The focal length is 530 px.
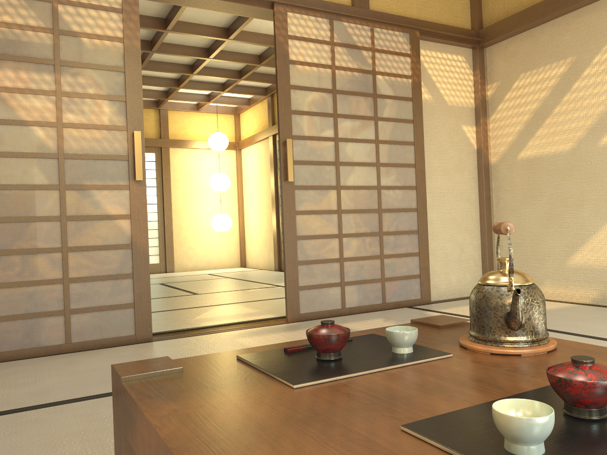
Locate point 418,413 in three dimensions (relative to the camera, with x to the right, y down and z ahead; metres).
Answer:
(0.18, 0.29, 0.83)

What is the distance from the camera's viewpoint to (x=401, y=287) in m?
4.19

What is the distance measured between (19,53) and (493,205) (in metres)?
3.84

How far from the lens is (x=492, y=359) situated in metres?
1.14

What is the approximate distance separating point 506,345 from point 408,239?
3083 millimetres

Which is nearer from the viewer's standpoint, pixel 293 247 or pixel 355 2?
pixel 293 247

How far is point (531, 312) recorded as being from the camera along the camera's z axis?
3.88 feet

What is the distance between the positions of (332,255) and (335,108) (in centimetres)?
109

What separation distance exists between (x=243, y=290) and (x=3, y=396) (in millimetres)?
3704

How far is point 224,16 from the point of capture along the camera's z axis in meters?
5.78

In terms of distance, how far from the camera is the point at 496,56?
4661 millimetres

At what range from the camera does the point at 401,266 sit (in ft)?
13.8

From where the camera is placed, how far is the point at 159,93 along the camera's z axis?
858cm

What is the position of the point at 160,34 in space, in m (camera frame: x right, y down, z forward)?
(-1.63, -2.20, 5.98)

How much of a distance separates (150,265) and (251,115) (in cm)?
321

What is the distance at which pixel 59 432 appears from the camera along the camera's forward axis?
1751mm

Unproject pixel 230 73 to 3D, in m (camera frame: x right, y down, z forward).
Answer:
(-1.06, -2.24, 7.65)

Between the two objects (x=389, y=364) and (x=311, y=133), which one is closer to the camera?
(x=389, y=364)

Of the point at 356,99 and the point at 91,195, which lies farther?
the point at 356,99

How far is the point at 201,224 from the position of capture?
9.62 m

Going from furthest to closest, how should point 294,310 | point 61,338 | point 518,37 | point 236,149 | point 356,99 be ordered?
point 236,149
point 518,37
point 356,99
point 294,310
point 61,338

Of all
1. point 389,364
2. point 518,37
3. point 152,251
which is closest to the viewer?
point 389,364

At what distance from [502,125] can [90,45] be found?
337 centimetres
